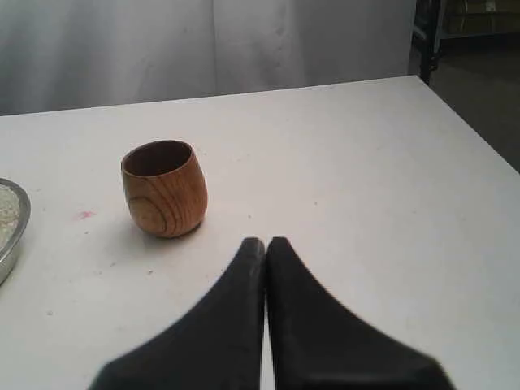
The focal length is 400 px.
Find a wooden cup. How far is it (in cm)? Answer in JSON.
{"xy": [163, 178], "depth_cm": 34.7}
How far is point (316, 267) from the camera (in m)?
0.350
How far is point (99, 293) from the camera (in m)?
0.345
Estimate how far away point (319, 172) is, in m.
0.471
